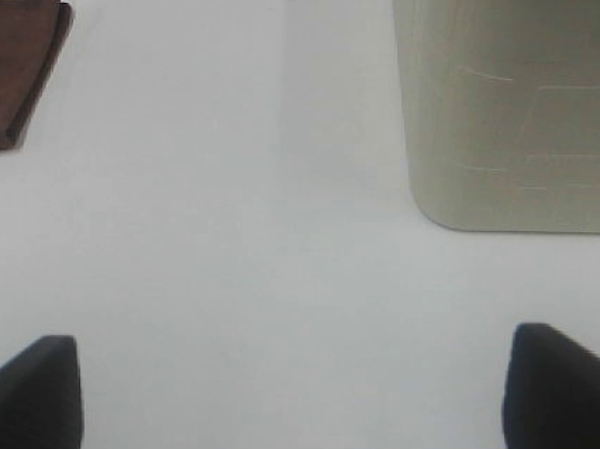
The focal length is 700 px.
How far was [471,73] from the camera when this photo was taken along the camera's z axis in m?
0.324

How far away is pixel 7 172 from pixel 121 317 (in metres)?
0.141

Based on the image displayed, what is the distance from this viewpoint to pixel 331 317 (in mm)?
398

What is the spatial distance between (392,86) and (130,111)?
192mm

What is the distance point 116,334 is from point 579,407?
326 mm

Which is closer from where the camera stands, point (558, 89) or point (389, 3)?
point (558, 89)

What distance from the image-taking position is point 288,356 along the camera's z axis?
1.256ft

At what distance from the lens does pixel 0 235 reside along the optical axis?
428mm

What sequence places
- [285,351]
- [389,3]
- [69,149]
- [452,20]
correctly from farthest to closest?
[389,3] → [69,149] → [285,351] → [452,20]

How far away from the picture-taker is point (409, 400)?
36.8 centimetres

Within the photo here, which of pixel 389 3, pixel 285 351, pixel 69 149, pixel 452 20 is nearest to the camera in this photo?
pixel 452 20

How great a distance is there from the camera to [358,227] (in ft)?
1.436

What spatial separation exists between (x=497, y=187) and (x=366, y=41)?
21.3 cm

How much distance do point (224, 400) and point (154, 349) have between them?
49 millimetres

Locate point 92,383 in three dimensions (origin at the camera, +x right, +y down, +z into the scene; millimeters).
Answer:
(-108, 83, 371)

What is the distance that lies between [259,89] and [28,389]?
435mm

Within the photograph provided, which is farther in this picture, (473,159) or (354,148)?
(354,148)

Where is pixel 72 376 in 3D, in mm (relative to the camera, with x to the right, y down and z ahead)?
(-37, 25, 116)

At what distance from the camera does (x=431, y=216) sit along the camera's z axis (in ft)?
1.418

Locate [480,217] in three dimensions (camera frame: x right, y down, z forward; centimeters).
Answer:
(10.5, -0.4, 41.4)

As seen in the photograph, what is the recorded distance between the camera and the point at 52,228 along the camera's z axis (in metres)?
0.432

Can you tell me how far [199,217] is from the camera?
440 millimetres
